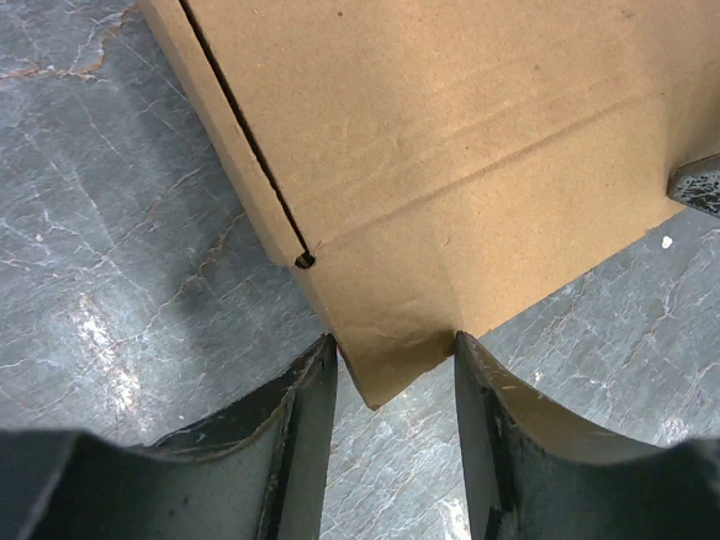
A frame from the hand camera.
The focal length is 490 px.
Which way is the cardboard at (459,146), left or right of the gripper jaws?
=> right
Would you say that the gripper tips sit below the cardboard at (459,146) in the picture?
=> yes
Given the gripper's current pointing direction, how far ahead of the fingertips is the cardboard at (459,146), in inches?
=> ~1.3 in
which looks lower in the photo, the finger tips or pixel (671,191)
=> the finger tips
